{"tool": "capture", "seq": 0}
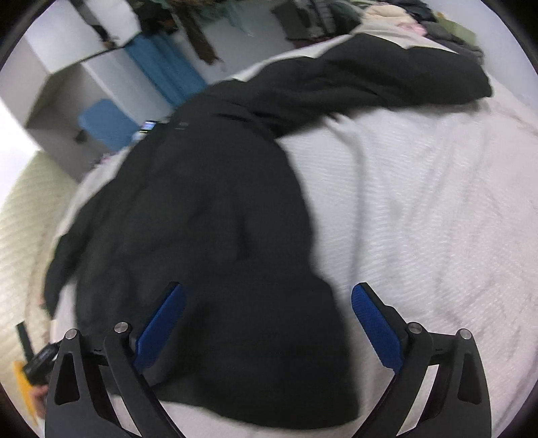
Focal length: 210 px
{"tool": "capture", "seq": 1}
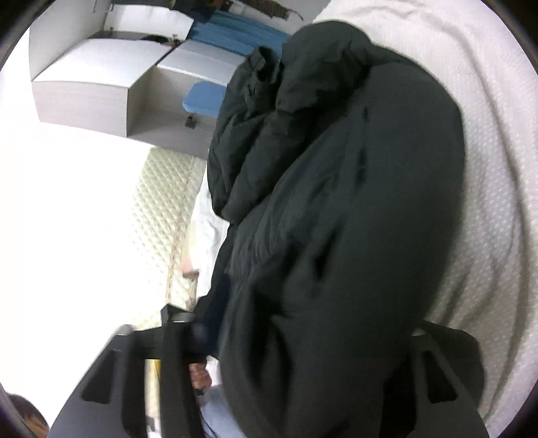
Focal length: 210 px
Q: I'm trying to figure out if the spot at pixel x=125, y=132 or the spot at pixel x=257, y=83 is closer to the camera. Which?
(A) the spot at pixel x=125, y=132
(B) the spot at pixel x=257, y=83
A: (B)
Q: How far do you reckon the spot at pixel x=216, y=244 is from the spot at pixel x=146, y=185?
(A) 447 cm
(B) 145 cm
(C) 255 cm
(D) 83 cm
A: (D)
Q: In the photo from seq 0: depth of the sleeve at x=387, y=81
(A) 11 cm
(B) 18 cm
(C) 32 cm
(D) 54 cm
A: (B)
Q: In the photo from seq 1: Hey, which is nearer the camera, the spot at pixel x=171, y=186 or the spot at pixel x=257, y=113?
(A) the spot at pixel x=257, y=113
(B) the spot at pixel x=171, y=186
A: (A)
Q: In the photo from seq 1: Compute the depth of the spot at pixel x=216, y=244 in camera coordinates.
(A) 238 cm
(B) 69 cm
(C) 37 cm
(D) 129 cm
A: (B)
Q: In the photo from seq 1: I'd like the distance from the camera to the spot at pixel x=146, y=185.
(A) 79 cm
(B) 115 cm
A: (B)
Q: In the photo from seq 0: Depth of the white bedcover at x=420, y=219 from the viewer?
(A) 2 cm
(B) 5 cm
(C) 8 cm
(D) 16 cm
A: (D)
